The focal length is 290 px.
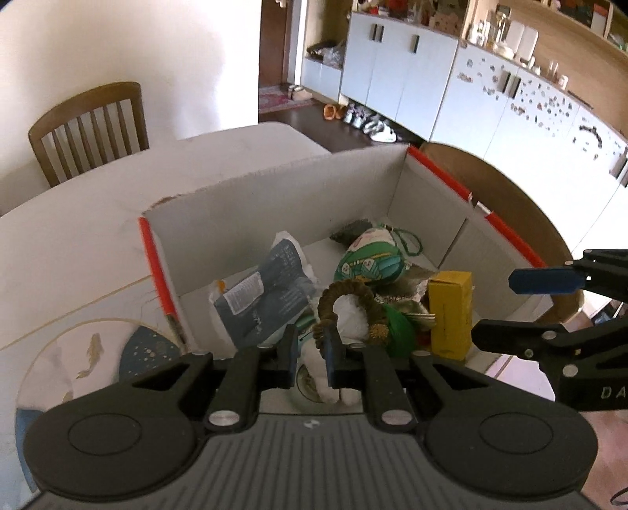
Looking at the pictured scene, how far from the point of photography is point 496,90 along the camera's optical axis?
1.24m

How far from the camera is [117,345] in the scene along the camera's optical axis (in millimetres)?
230

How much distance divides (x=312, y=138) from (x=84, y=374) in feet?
7.04

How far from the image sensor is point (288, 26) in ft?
7.35

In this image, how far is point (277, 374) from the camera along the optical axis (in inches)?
3.72

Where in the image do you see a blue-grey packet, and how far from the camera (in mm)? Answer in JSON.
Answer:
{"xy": [267, 298], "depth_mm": 217}

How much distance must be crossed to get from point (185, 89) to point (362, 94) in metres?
1.66

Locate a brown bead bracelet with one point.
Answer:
(349, 289)

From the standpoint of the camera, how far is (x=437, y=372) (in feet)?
0.26

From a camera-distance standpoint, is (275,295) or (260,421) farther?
(275,295)

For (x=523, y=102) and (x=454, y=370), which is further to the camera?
(x=523, y=102)

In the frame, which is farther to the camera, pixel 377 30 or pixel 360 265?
pixel 377 30

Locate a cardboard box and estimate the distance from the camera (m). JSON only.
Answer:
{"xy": [275, 204], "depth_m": 0.262}

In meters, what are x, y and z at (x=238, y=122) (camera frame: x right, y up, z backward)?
(-0.340, 0.641, -1.224)

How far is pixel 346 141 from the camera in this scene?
2.10m

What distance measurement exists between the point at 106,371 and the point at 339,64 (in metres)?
2.72

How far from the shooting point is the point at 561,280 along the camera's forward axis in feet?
0.45

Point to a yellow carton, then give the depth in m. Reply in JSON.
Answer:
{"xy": [451, 314], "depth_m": 0.216}

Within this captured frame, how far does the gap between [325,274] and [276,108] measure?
8.185 feet

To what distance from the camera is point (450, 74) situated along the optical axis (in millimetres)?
1438

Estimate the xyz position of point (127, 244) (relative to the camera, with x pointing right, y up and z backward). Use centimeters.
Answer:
(-22.5, 2.1, -30.9)
